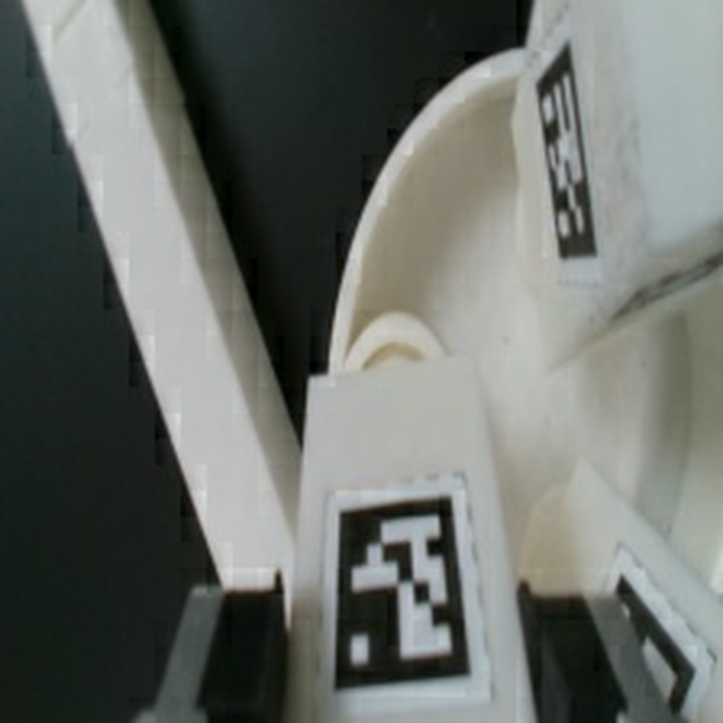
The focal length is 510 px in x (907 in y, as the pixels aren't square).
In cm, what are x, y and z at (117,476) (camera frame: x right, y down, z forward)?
(-8.4, 2.3, 17.3)

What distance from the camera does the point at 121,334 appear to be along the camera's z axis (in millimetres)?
170

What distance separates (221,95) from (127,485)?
0.262 feet

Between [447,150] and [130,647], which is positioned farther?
[130,647]

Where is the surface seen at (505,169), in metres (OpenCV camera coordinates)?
(0.039, -0.029, 0.142)

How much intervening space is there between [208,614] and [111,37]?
0.10m

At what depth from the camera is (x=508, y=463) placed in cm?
15.1

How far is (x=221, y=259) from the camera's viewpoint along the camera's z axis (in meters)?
0.15

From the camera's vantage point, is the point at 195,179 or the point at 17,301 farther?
the point at 17,301

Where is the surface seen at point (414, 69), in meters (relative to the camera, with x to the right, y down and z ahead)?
(0.015, -0.049, 0.156)

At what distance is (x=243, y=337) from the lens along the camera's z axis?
147mm

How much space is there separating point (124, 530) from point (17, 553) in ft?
0.13

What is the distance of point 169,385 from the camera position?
0.14 metres

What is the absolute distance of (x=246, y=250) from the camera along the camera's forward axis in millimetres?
165

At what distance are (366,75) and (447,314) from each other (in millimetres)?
49

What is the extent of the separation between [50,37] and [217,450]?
77 millimetres

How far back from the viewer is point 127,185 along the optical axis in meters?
0.14

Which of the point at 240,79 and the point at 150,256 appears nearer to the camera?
the point at 150,256

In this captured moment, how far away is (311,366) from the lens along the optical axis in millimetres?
164

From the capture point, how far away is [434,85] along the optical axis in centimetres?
15.6

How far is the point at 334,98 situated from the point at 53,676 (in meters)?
0.15
